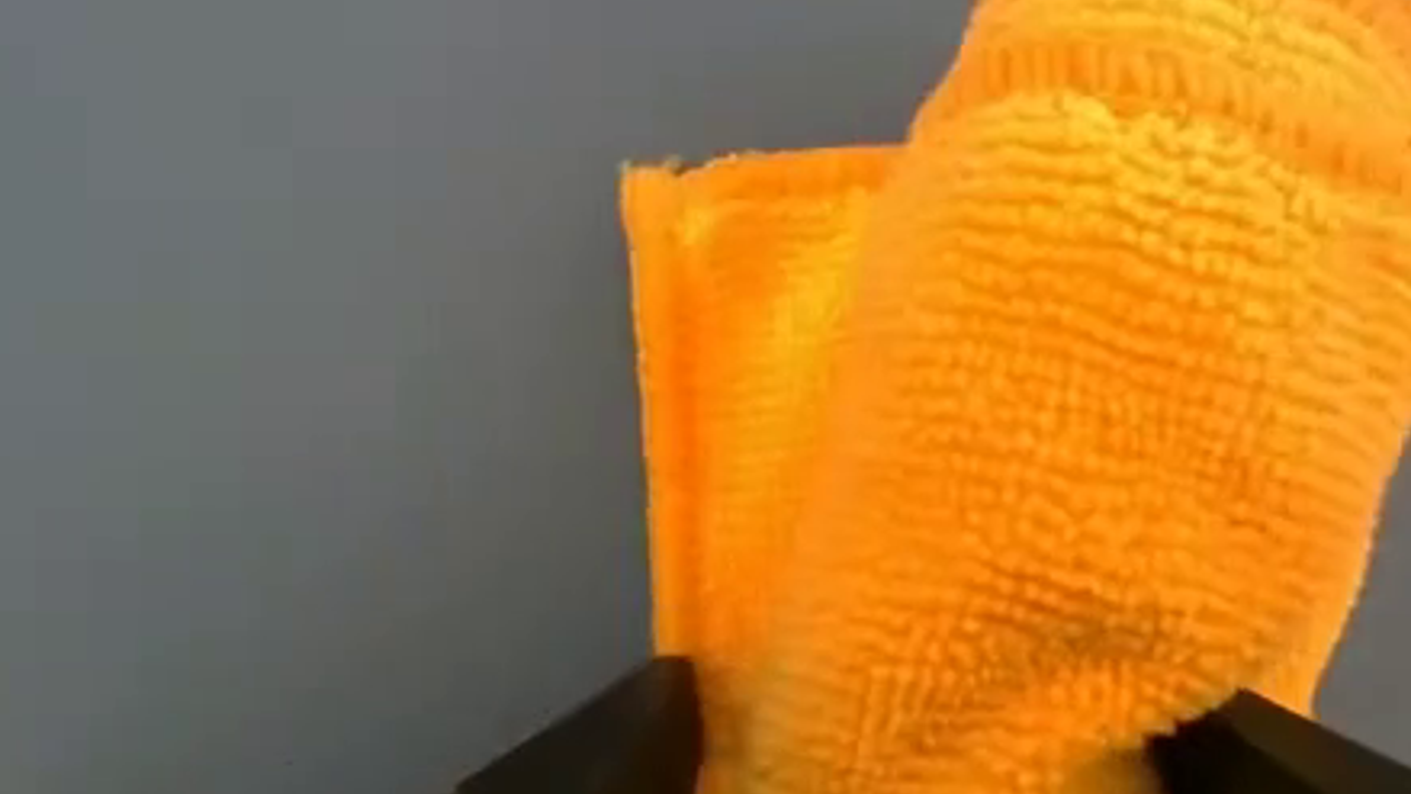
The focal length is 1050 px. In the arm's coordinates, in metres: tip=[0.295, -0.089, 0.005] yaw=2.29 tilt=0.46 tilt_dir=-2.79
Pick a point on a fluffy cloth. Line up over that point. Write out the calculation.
Fluffy cloth: pixel (1129, 522)
Where the gripper would land: (912, 711)
Error right in the image: about 0.010 m
Error up in the image: about 0.018 m
Image right, in the arm's axes = (cos(yaw), sin(yaw)) = (cos(2.29), sin(2.29)) = (-0.659, 0.752)
Image up, in the arm's axes = (-sin(yaw), cos(yaw)) = (-0.752, -0.659)
Move = error right * image right + error up * image up = 0.010 * (-0.659, 0.752) + 0.018 * (-0.752, -0.659) = (-0.020, -0.004) m
New position = tip + move = (0.295, -0.089) + (-0.020, -0.004) = (0.275, -0.093) m
Length of the move = sqrt((-0.020)^2 + (-0.004)^2) = 0.02040 m
Lined up to begin with (within 0.02 m)? 0.02040 >= 0.02, so no
